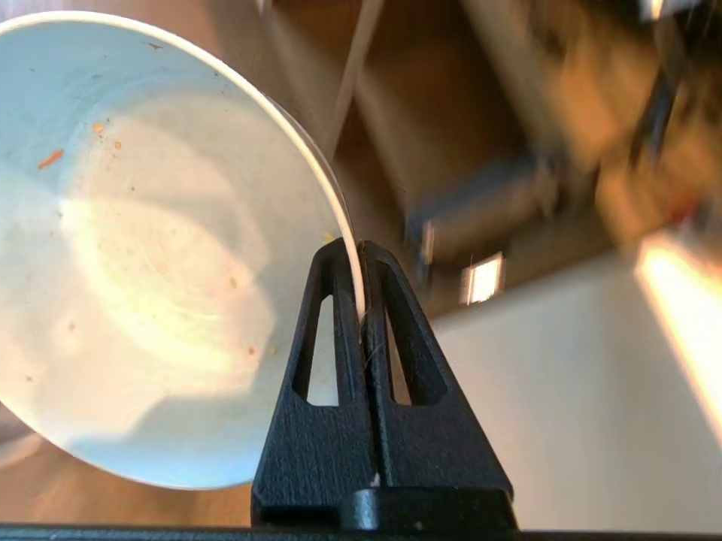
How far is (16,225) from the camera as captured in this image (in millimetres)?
145

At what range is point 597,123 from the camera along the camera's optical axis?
0.671 ft

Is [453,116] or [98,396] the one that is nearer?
[98,396]

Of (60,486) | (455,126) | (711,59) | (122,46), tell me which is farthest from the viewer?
(60,486)

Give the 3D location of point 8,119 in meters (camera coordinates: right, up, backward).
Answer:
(-0.099, 0.043, -0.127)

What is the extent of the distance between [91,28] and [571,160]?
171 millimetres

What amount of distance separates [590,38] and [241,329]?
18.6cm

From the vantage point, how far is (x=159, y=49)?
113 millimetres

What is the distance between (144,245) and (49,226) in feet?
0.101

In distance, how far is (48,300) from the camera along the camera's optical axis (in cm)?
15.3

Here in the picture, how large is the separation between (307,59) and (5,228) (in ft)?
1.478

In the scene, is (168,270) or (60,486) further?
(60,486)

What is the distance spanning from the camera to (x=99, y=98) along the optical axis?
0.447 feet

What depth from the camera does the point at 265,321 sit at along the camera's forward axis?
17.0cm

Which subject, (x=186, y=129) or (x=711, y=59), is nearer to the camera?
(x=186, y=129)

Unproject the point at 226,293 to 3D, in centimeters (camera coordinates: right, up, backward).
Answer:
(-4.9, -0.8, -17.1)

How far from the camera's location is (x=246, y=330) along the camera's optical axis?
0.568 ft

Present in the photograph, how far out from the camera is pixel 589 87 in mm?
208

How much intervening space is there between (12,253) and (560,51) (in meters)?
0.225

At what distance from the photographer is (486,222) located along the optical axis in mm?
188

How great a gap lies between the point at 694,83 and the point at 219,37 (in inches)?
24.89

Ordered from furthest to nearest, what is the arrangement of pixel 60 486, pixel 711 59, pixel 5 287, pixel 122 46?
pixel 60 486 → pixel 711 59 → pixel 5 287 → pixel 122 46

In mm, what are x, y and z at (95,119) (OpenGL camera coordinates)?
(-82, 47, -142)
